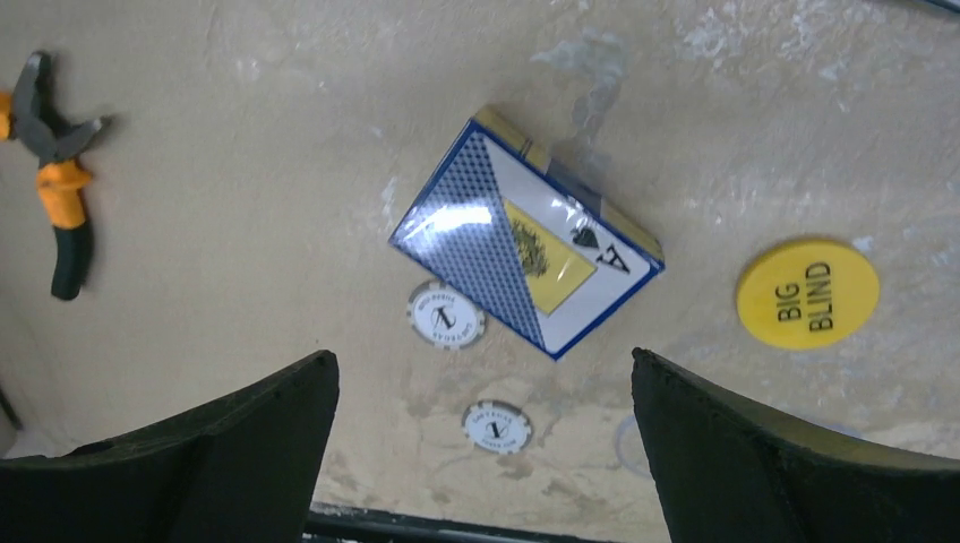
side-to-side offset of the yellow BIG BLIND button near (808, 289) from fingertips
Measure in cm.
12.8 centimeters right, approximately.
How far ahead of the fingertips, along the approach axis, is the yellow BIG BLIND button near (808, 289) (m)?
0.046 meters ahead.
